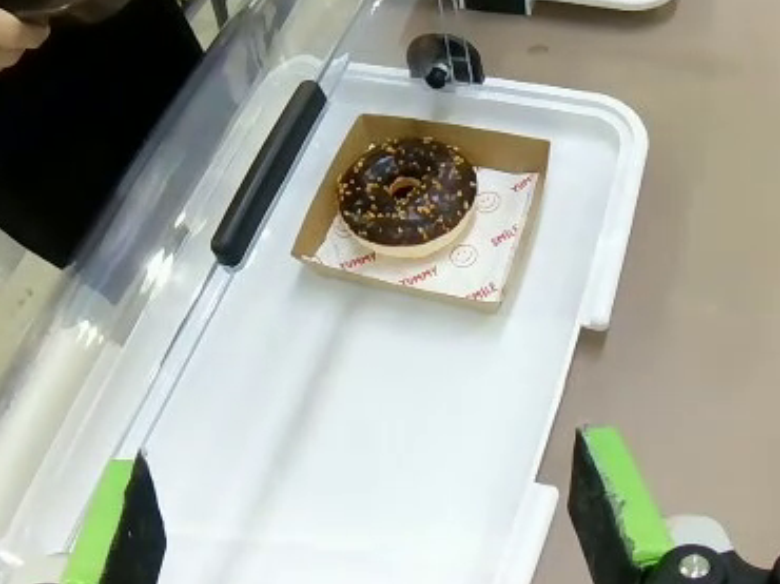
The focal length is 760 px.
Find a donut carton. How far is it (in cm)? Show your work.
Position in the image: (475, 270)
Opposite edges: (322, 182), (533, 230)
Span in pixels = sqrt((533 - 322)^2 + (230 - 182)^2) = 216 px
Actual span: about 14.8 cm
Distance = focal length * actual span / span in pixels = 760 * 14.8 / 216 = 52.1 cm
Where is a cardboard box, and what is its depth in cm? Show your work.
Position in the image: (502, 152)
Opposite edges: (322, 182), (533, 230)
Span in pixels = sqrt((533 - 322)^2 + (230 - 182)^2) = 216 px
Actual span: about 14.8 cm
Distance = focal length * actual span / span in pixels = 760 * 14.8 / 216 = 52.1 cm
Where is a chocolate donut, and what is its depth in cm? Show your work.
Position in the image: (410, 190)
Opposite edges: (338, 197), (475, 197)
Span in pixels = 475 - 338 = 137 px
Actual span: about 9.0 cm
Distance = focal length * actual span / span in pixels = 760 * 9.0 / 137 = 49.9 cm
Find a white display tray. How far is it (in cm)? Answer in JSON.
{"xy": [342, 433], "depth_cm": 44.1}
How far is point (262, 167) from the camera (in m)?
0.311
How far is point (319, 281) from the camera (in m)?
0.507
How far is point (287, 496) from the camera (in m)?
0.423
